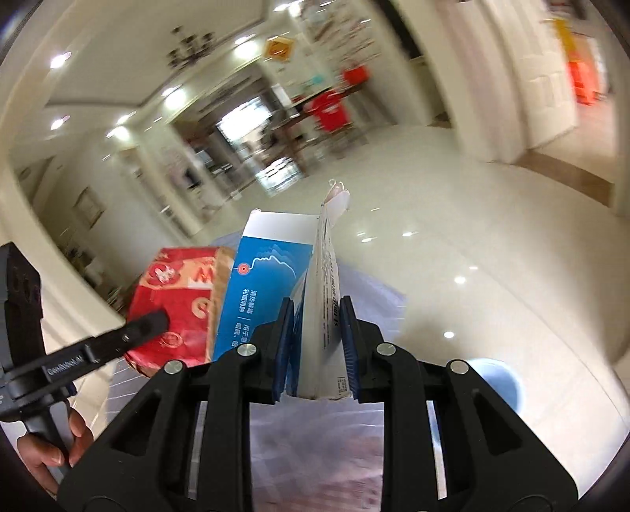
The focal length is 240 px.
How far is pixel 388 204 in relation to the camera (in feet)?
5.310

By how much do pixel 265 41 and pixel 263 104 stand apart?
4.618 feet

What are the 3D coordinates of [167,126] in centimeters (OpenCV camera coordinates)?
(-281.0, -222.1, 357.8)

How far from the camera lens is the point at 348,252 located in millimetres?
1465

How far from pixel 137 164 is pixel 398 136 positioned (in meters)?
4.140

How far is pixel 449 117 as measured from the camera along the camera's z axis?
2185mm

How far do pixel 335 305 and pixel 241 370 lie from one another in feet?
0.168

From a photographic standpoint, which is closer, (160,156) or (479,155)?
(479,155)

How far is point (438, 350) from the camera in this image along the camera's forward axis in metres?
0.743

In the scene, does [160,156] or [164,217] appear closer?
[164,217]

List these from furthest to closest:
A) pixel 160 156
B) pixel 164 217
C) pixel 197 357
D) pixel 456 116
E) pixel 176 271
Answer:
pixel 160 156
pixel 164 217
pixel 456 116
pixel 176 271
pixel 197 357

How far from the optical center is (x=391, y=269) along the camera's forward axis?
3.867 feet

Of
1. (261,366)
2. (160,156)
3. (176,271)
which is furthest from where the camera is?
(160,156)

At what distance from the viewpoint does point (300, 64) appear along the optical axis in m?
3.672

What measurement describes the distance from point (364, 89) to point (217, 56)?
9.127 ft

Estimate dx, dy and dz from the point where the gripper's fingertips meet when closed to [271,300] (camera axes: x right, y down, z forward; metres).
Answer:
(-0.027, -0.004, 0.007)

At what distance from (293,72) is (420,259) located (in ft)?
14.141

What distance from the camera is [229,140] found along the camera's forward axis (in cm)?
446.7

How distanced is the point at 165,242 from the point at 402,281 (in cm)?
315.2

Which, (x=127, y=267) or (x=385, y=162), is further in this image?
(x=127, y=267)

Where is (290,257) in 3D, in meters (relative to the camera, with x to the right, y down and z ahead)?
(-0.015, 0.008, 0.145)

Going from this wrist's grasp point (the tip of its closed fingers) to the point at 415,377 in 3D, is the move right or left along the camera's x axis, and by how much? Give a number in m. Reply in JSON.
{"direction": "right", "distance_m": 0.028}

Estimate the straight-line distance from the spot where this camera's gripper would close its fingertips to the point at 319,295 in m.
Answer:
0.034

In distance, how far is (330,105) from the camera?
2.495 metres

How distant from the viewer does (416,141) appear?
2191mm

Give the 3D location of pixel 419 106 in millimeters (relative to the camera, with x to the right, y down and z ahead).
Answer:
(1148, -1543, 2241)

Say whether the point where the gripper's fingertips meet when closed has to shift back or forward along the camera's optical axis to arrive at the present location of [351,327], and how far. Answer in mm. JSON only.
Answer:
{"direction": "back", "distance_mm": 43}
